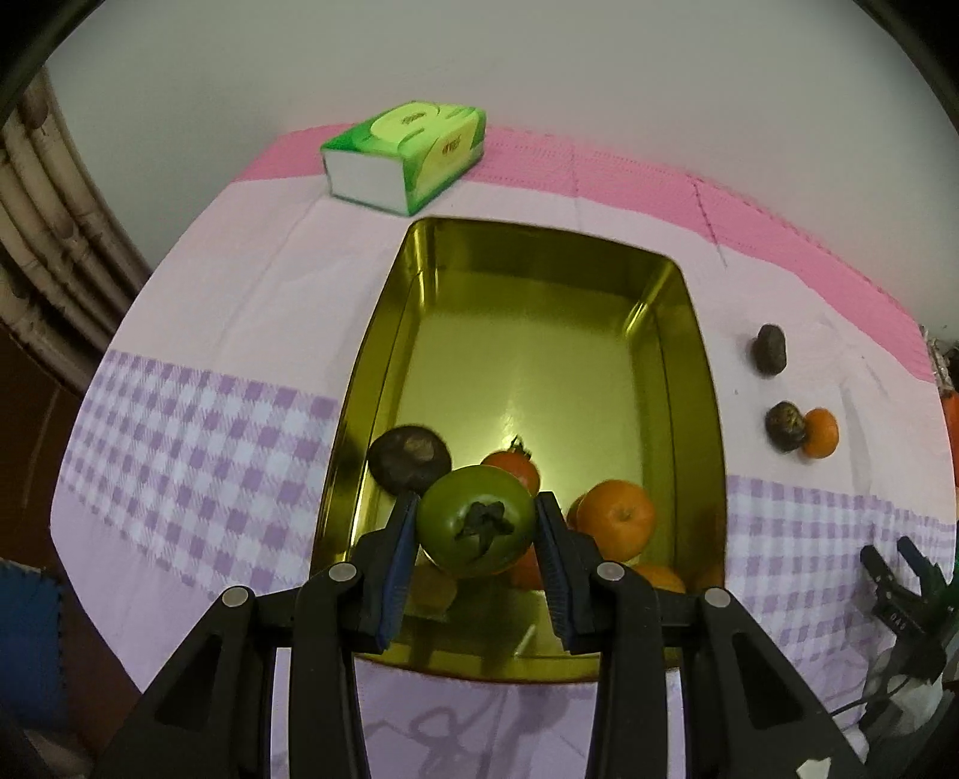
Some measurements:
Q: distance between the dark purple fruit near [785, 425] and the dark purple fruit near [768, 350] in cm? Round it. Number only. 6
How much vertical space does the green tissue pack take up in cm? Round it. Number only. 6
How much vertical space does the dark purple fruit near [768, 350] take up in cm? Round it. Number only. 3
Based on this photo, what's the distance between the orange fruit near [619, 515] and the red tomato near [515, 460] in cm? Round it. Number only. 5
